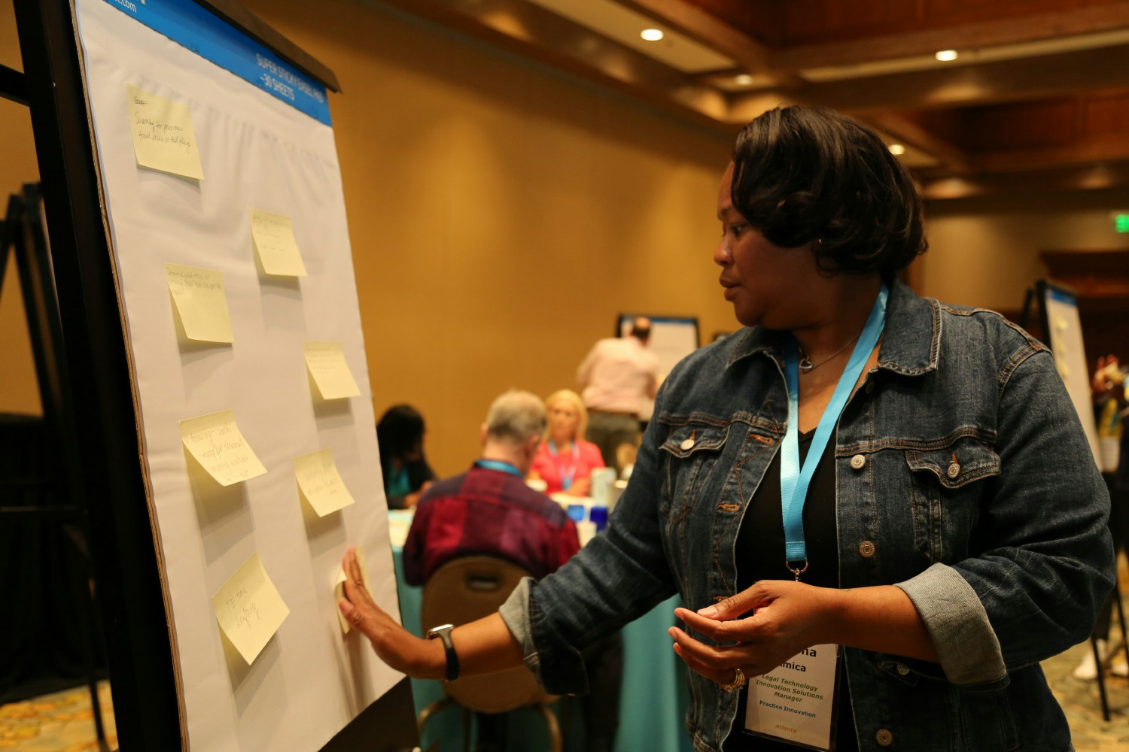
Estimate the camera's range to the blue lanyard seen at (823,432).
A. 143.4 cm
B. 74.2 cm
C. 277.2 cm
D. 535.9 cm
A.
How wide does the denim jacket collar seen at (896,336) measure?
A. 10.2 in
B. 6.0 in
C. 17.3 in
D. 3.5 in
D.
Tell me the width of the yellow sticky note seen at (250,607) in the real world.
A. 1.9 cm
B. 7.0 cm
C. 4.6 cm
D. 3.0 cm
B.
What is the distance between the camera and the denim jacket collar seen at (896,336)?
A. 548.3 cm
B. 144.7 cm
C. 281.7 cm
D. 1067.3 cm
B.
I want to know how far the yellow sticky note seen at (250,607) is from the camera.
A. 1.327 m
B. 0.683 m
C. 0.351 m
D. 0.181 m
A.
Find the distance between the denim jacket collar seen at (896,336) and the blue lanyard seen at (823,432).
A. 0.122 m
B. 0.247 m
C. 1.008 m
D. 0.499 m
A.
